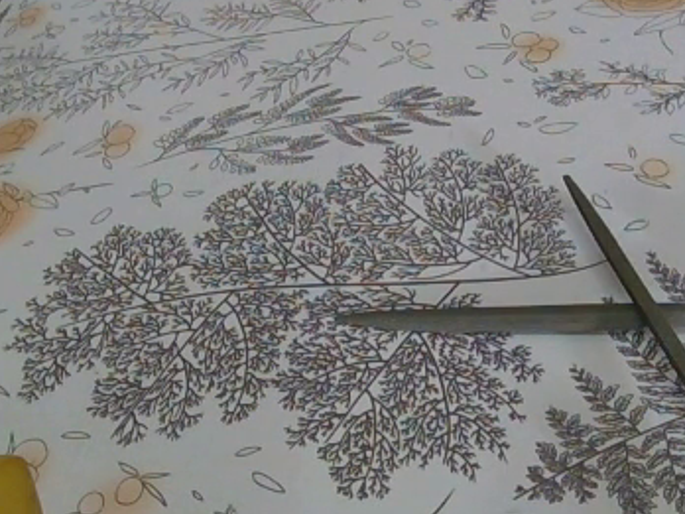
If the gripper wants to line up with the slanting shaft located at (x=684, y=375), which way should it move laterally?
right
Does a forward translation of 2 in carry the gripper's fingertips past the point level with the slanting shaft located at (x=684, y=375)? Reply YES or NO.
NO
